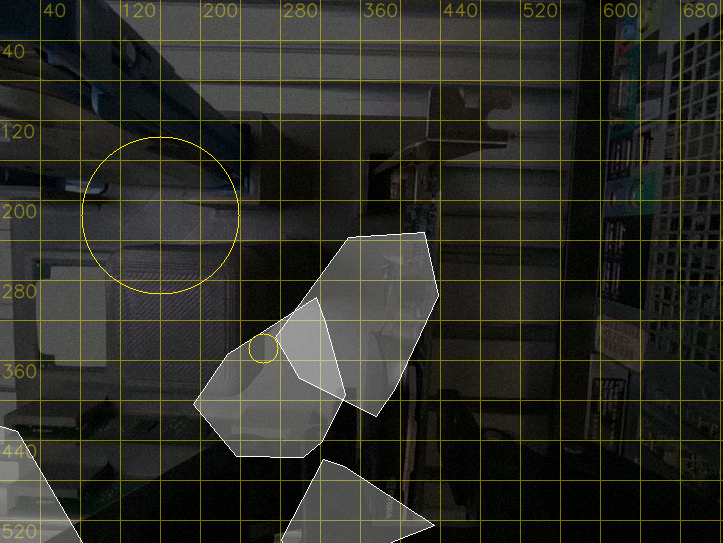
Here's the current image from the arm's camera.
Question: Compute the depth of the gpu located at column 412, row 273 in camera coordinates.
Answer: about 15.7 centimetres

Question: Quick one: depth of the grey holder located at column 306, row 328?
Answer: about 22.5 centimetres

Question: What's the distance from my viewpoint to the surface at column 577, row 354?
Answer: about 21.1 centimetres

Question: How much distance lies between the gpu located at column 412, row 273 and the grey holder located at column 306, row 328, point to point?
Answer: about 8.6 centimetres

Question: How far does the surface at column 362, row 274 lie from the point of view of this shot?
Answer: about 22.1 centimetres

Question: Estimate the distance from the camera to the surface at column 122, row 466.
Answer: about 23.4 centimetres

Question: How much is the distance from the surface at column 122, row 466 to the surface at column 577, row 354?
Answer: about 24.0 centimetres

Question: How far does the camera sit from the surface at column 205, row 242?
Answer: about 22.3 centimetres

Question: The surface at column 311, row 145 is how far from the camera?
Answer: about 21.7 centimetres

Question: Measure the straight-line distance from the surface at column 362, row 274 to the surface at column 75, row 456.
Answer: about 18.0 centimetres

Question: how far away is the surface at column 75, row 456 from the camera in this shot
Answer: about 23.2 centimetres

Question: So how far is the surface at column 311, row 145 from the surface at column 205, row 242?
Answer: about 7.2 centimetres

